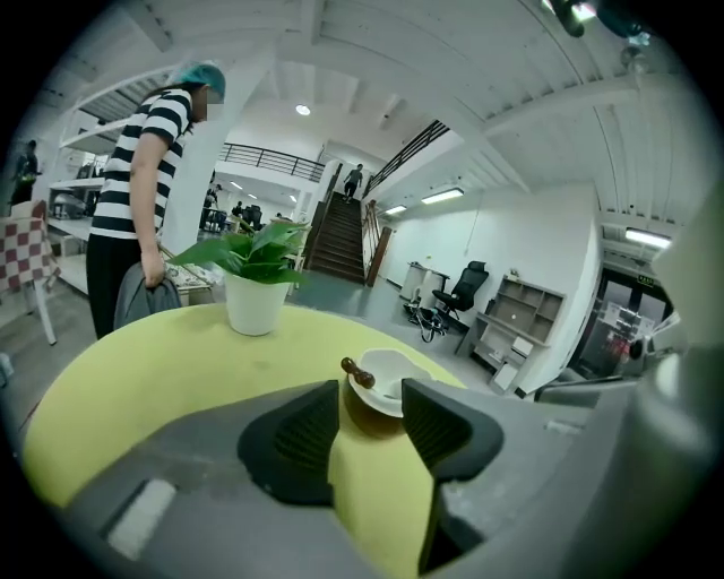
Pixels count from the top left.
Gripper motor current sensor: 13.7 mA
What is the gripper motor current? 13.7 mA
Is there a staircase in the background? Yes, a staircase is visible in the background.
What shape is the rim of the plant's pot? Round
what depth is the spot at pixel (388, 382) at
(Unit: cm) Write numbers in words. Nineteen centimetres.
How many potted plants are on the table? One potted plant
